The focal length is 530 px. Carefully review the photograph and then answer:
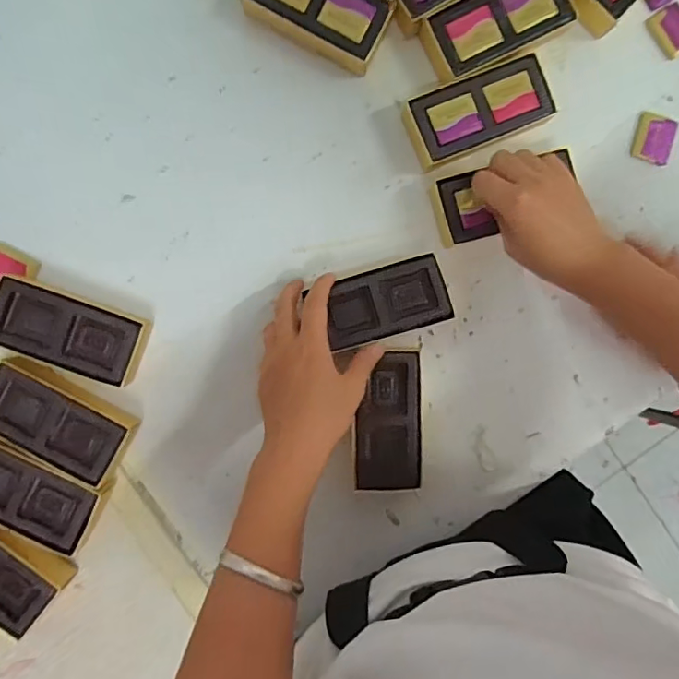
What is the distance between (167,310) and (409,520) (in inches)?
10.94

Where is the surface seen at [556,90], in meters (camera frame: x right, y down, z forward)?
(0.190, -0.217, 0.443)

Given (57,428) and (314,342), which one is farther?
(57,428)

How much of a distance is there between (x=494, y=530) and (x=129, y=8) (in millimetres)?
513

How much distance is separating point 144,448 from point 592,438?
0.392 m

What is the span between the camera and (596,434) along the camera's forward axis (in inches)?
18.38

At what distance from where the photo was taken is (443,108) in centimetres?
41.3

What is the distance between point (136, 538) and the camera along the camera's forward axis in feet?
1.530

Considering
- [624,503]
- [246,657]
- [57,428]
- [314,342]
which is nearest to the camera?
[246,657]

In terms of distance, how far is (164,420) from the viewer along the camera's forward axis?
0.457 m

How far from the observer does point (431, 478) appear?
46.9 centimetres

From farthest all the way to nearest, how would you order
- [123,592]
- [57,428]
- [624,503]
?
[624,503] → [123,592] → [57,428]

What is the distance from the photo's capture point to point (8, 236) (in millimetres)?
440

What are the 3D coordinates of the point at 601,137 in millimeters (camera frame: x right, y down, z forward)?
(230, -177, 447)

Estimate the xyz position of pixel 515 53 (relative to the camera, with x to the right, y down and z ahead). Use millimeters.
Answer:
(143, -232, 412)

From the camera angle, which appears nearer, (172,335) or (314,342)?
(314,342)

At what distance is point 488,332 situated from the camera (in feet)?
1.501

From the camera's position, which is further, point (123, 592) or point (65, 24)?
point (123, 592)

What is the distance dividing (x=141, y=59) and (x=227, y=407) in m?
0.301

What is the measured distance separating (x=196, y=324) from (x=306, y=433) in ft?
0.504

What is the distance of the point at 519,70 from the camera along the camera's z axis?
0.413 m

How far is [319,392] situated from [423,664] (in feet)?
0.562

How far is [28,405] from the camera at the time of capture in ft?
1.384
